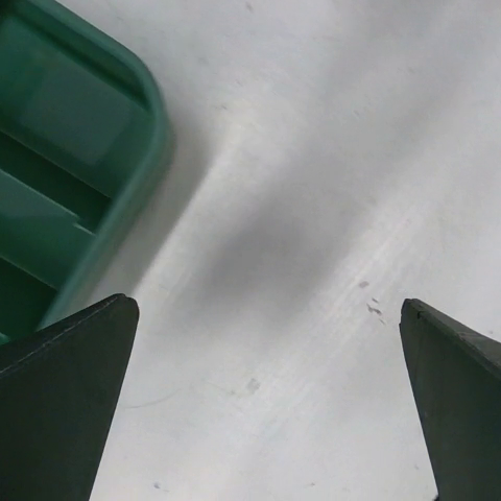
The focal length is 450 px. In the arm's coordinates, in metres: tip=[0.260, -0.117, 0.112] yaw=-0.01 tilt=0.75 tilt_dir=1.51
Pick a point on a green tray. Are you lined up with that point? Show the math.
Green tray: at (5, 125)
Where the gripper would land, going straight down: (264, 260)
Error right in the image ~ -0.136 m
Error up in the image ~ 0.072 m
Image right, in the arm's axes = (cos(yaw), sin(yaw)) = (cos(-0.01), sin(-0.01)) = (1.000, -0.010)
Image up, in the arm's axes = (-sin(yaw), cos(yaw)) = (0.010, 1.000)
Move = error right * image right + error up * image up = -0.136 * (1.000, -0.010) + 0.072 * (0.010, 1.000) = (-0.135, 0.073) m
New position = tip + move = (0.260, -0.117) + (-0.135, 0.073) = (0.125, -0.044) m
Length of the move = sqrt((-0.135)**2 + 0.073**2) = 0.153 m
Lined up (within 0.02 m)? 0.153 >= 0.02, so no
